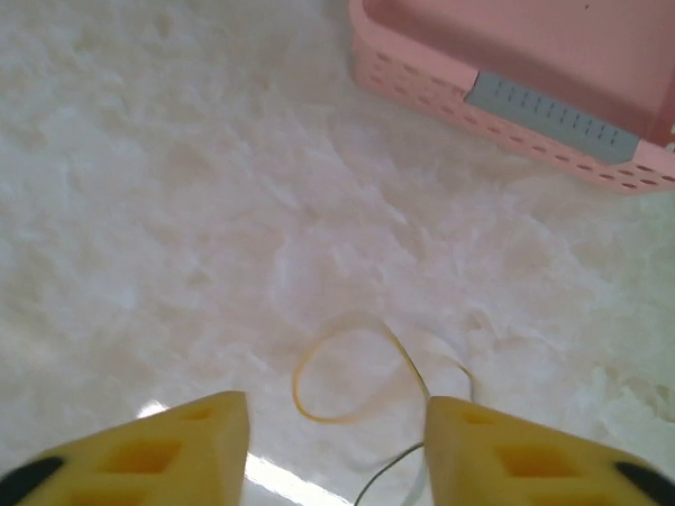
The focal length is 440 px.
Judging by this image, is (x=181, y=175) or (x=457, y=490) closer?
(x=457, y=490)

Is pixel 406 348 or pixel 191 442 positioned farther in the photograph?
pixel 406 348

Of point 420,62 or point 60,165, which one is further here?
point 60,165

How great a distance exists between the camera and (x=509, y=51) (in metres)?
0.278

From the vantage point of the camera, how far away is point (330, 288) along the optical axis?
271 millimetres

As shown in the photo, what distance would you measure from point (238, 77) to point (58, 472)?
0.830 feet

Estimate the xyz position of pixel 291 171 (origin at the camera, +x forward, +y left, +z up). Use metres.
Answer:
(0.271, 0.028, 0.050)

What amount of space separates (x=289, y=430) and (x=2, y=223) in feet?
0.694

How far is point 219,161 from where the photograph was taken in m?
0.269

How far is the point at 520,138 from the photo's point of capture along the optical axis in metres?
0.252

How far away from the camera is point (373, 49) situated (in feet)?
0.644

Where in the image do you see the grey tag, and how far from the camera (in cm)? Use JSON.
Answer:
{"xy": [549, 117], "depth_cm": 19.6}

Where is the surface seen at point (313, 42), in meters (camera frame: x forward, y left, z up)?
(0.275, 0.015, 0.132)

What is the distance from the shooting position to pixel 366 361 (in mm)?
270

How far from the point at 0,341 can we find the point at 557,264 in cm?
34.3

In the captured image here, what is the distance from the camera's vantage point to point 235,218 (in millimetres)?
268

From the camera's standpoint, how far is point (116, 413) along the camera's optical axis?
26.0cm

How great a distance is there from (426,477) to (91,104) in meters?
0.306
